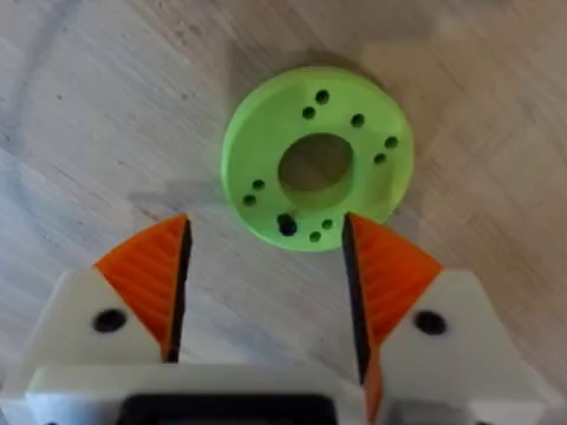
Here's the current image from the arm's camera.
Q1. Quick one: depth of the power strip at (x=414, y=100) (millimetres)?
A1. This image doesn't seem to have a power strip in it.

Q2. Can the camera see the green disc right now? Yes or no?
A2. yes

